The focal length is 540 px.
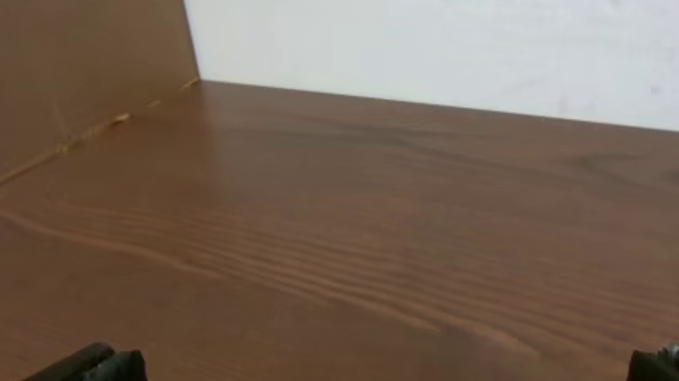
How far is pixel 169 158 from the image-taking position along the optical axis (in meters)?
0.58

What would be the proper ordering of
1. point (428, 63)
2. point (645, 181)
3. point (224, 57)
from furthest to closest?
point (224, 57)
point (428, 63)
point (645, 181)

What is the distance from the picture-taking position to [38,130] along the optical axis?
59.1 cm

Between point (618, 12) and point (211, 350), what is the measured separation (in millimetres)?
483

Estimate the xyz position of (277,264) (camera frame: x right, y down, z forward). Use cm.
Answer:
(-4.5, 5.5, 41.0)

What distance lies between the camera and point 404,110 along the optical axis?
642 millimetres

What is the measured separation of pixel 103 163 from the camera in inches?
22.88

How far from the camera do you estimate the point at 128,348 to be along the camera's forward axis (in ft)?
1.15

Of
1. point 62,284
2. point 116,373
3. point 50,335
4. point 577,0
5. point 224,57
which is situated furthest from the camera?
point 224,57

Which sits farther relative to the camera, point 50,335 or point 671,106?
point 671,106

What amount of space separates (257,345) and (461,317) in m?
0.13

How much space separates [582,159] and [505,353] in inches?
10.51

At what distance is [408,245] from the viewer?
413mm

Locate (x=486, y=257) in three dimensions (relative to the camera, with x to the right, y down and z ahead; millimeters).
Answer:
(109, 50, 392)

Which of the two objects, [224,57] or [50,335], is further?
[224,57]

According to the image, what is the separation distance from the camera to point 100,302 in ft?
1.28

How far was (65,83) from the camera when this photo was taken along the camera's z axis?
608mm

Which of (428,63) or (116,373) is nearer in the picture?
(116,373)

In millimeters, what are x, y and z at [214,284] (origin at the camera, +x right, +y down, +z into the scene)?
(-88, 67, 396)

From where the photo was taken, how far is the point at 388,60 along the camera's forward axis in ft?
2.12

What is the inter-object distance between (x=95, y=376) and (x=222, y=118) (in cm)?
59.7

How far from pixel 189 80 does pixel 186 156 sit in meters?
0.23

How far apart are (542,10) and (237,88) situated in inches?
16.05
